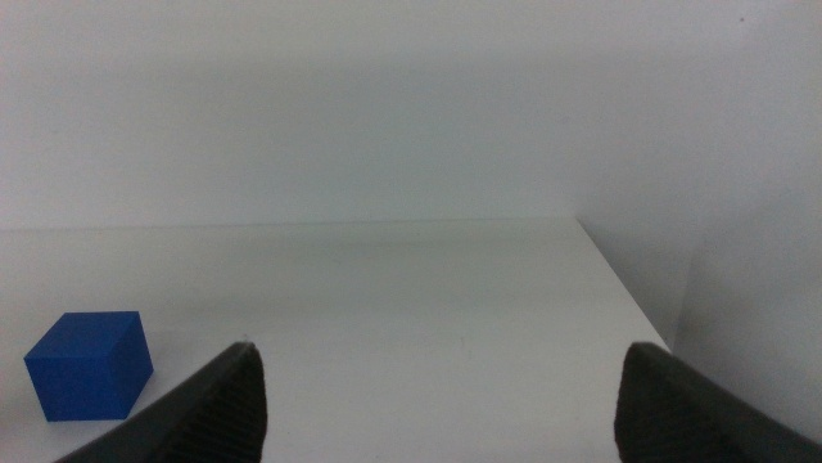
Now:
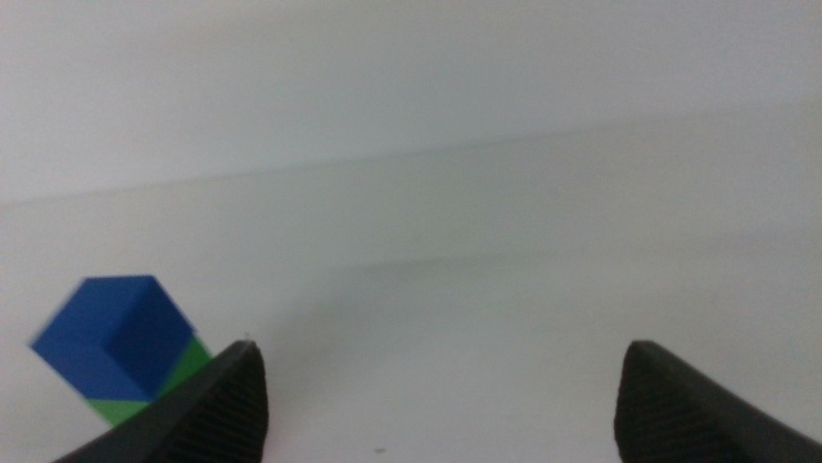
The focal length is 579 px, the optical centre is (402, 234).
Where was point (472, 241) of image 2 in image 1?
[255, 289]
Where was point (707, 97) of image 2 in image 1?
[472, 197]
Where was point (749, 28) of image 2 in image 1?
[502, 143]
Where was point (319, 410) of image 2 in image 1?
[43, 429]
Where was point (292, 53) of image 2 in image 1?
[98, 100]
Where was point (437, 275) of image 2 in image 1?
[212, 315]
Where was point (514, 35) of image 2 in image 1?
[316, 118]
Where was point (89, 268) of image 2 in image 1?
out of view
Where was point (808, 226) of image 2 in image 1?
[539, 290]
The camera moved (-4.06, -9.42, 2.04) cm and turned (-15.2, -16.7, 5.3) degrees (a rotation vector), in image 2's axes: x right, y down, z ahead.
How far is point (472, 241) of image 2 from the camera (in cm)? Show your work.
Same point in image 1: (255, 289)
Lens distortion: small
Corrected for the turn = (255, 289) rotated by (15.2, 16.7, -5.3) degrees = (425, 139)
Shift in y = 139 - 241 = -102 px
Pixels from centre = 139 - 234 = -95 px
Depth = (focal length · move down - pixels from centre · move ahead) / shift = (579 · (-9.42) - (-95) · 2.04) / (-102) = (-5454.18 - (-193.8)) / (-102) = -5260.38 / (-102) = 51.6 cm
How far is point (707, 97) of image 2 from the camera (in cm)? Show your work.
Same point in image 1: (472, 197)
Lens distortion: small
Corrected for the turn = (472, 197) rotated by (15.2, 16.7, -5.3) degrees = (653, 9)
Shift in y = 9 - 97 = -88 px
Pixels from centre = 9 - 234 = -225 px
Depth = (focal length · move down - pixels from centre · move ahead) / shift = (579 · (-9.42) - (-225) · 2.04) / (-88) = (-5454.18 - (-459)) / (-88) = -4995.18 / (-88) = 56.8 cm
